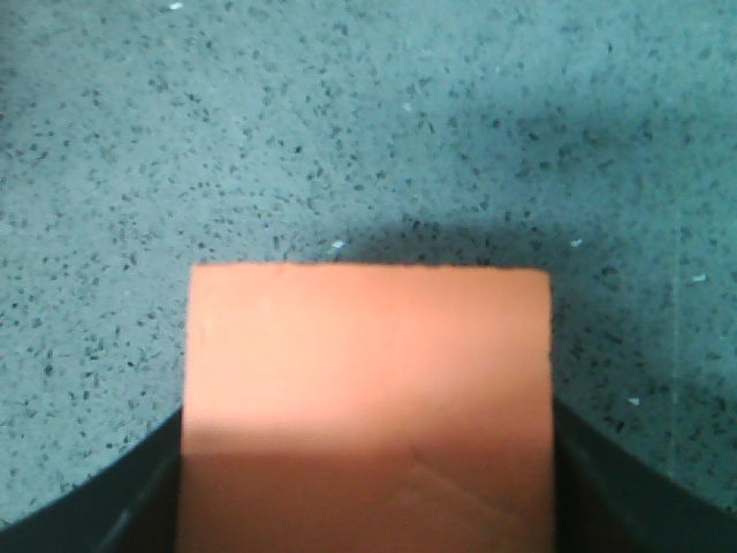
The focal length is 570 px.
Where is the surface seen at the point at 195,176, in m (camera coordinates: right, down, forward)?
(-0.052, -0.027, 0.175)

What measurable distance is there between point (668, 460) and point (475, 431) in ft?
0.32

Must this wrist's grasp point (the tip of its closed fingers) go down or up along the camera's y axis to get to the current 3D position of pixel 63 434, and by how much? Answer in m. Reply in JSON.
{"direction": "down", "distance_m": 0.019}

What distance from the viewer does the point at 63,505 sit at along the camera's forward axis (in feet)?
0.22

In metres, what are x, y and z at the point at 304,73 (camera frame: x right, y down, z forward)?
(-0.019, -0.059, 0.176)

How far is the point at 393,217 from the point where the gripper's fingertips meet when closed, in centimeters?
6.7

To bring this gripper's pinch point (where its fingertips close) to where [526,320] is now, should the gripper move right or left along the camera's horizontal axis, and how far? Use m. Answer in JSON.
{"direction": "right", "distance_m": 0.021}

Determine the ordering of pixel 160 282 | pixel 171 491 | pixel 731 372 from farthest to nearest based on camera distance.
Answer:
1. pixel 160 282
2. pixel 731 372
3. pixel 171 491

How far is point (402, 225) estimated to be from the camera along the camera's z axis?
6.50 inches

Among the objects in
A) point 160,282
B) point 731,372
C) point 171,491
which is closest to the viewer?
point 171,491

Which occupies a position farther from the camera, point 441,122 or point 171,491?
point 441,122

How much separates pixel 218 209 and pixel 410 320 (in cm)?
10.6

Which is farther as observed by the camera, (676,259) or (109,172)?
(109,172)

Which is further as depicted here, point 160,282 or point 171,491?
point 160,282

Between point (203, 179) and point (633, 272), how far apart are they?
128mm

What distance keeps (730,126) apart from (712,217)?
0.03 m

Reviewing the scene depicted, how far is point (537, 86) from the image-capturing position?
0.17 meters

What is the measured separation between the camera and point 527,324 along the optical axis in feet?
0.28

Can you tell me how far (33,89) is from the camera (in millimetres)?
187

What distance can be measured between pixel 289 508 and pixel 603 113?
5.54 inches

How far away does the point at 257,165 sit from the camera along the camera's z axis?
0.17 m

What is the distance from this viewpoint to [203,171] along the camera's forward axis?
0.17m

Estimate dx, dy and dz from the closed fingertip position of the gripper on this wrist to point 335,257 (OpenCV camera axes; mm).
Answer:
(-12, -34, 50)

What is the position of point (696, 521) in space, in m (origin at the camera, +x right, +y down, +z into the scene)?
(0.037, 0.029, 0.063)

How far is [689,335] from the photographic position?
0.15m

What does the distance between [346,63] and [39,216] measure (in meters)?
0.11

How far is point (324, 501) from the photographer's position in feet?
0.25
